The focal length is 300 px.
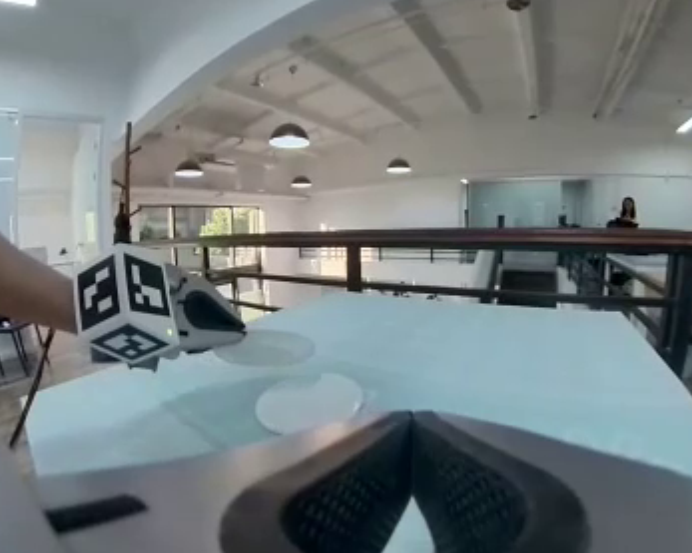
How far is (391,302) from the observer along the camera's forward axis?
1.001 m

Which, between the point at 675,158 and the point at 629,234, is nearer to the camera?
the point at 629,234

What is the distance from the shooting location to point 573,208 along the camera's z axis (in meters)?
4.611

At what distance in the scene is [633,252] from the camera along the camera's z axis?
701 mm

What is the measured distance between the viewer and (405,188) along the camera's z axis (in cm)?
605.5

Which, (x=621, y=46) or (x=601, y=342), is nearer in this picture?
(x=601, y=342)

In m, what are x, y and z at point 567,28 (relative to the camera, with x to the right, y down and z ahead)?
(2.608, -3.156, 2.437)

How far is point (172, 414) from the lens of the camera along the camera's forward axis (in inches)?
16.64

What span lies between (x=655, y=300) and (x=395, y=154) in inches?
244.53

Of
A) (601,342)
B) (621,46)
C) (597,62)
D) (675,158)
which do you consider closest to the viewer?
(601,342)

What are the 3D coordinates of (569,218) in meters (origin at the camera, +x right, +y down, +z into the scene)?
(4.194, -1.094, 4.673)

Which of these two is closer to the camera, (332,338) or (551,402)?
(551,402)

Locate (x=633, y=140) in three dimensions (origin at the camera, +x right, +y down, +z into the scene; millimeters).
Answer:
(5231, -2564, 3722)

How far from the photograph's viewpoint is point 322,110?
5.656 m

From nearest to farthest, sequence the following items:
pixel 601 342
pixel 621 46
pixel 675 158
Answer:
pixel 601 342 < pixel 621 46 < pixel 675 158

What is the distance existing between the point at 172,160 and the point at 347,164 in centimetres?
369.3

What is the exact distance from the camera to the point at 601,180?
13.889 feet

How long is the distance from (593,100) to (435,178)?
349.2 centimetres

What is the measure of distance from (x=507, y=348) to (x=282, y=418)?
0.447 metres

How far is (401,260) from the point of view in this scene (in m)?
6.651

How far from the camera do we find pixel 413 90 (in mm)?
4962

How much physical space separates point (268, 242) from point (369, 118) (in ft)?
17.739

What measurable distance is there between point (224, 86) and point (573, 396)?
208.56 inches
